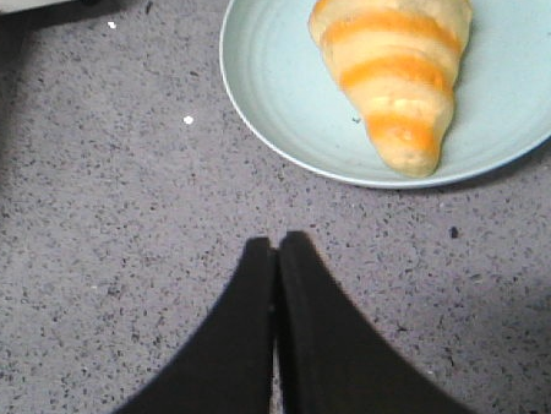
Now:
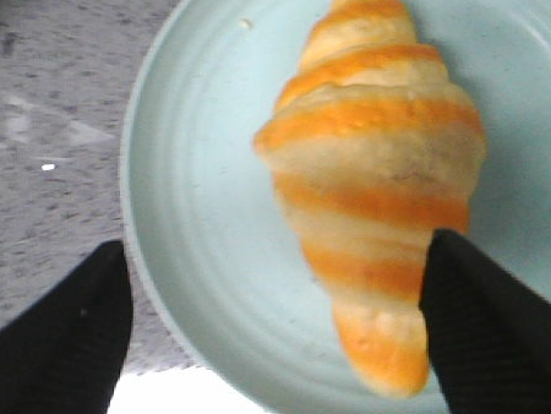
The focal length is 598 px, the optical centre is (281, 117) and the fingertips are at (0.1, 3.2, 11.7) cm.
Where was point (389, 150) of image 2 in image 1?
out of view
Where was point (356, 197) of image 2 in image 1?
[374, 18]
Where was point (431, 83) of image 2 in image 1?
out of view
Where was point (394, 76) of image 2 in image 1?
out of view
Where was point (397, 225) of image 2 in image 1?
[403, 34]
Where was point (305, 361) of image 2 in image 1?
[349, 167]
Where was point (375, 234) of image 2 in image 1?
[388, 42]
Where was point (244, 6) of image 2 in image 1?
out of view
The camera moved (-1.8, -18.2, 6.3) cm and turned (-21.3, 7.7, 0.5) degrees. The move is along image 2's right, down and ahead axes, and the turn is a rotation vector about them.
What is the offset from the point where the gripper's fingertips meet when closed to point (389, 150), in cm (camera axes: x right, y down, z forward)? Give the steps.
Same point in image 1: out of view, so can't triangulate
Depth by eye ≈ 20.2 cm
Right of the camera = (x - centre x) · depth / focal length = (389 - 281) · 20.2 / 598 = 3.6 cm
Down from the camera = (y - centre y) · depth / focal length = (150 - 117) · 20.2 / 598 = 1.1 cm
Offset = (right, down, depth) - fingertips = (3.6, 1.1, 20.2) - (0.1, 3.2, 11.7) = (3.5, -2.1, 8.5) cm
Between the fingers? no
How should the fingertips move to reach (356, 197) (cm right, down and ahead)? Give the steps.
Same point in image 1: (374, 18)
Lens distortion: small
With the camera's turn undone = (374, 18) rotated by (21.3, -7.7, -0.5) degrees = (297, -236)
Disparity in y = -236 - 197 = -433 px
Pixels from centre = -236 - 117 = -353 px
Depth = (focal length · move down - pixels from centre · move ahead) / disparity = (598 · (-18.2) - (-353) · 6.3) / (-433) = (-10883.6 - (-2223.9)) / (-433) = -8659.7 / (-433) = 20.0 cm
Right of the camera = (x - centre x) · depth / focal length = (356 - 281) · 20.0 / 598 = 2.5 cm
Down from the camera = (y - centre y) · depth / focal length = (197 - 117) · 20.0 / 598 = 2.7 cm
Offset = (right, down, depth) - fingertips = (2.5, 2.7, 20.0) - (0.1, 3.2, 11.7) = (2.4, -0.5, 8.3) cm
Between the fingers? no
